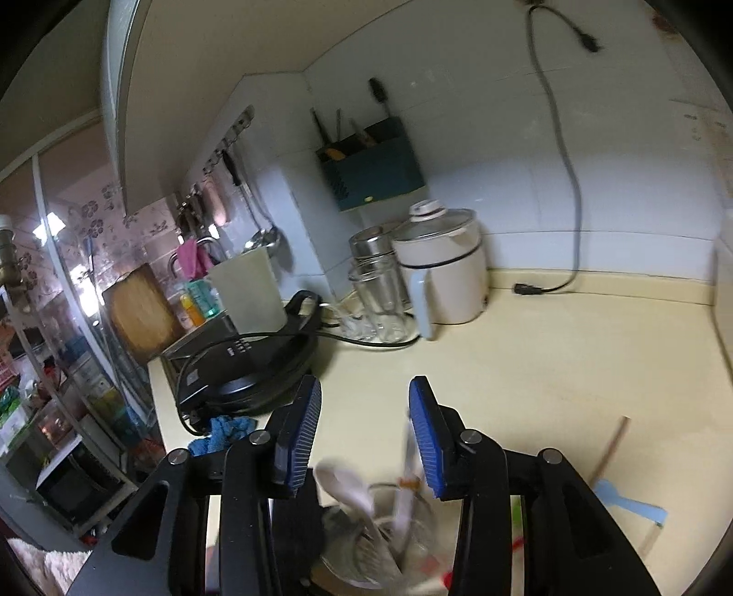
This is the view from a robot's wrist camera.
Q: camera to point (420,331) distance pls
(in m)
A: 0.493 m
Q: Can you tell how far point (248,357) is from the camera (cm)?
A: 47.9 cm
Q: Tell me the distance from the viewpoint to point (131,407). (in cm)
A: 99.0 cm
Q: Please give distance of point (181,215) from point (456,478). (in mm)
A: 1382 mm
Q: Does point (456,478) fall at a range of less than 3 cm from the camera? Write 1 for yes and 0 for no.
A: 0
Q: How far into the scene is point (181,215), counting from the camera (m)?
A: 1.039 m
